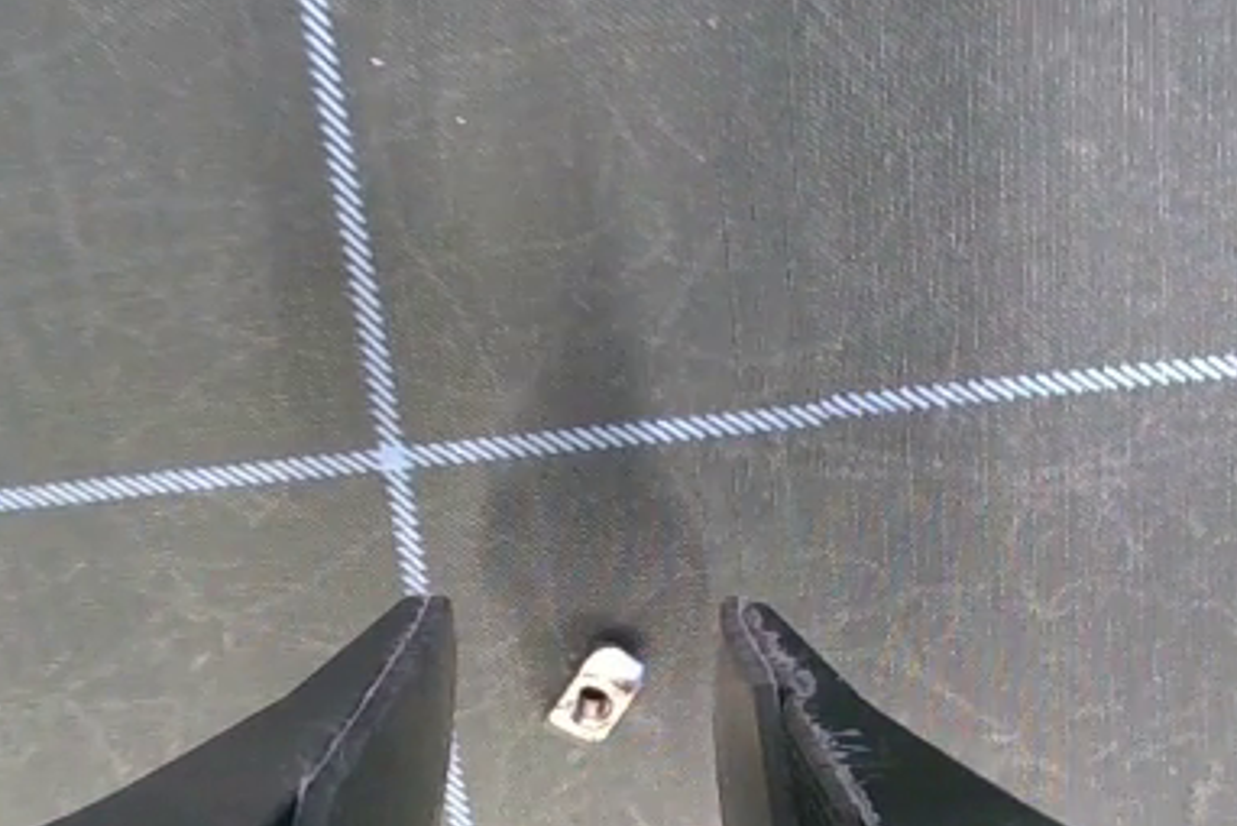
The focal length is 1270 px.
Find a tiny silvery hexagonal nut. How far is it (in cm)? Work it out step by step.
Position in the image: (603, 688)
Edges: (572, 733), (627, 653)
Apparent size = √((627 - 572)² + (733 - 653)²) = 97 px
Physical size ≈ 1.3 cm
Distance from the camera = focal length × physical size / apparent size = 1270 × 1.3 / 97 = 17.0 cm
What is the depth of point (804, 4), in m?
0.14
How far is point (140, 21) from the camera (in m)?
0.14
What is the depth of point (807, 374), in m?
0.15
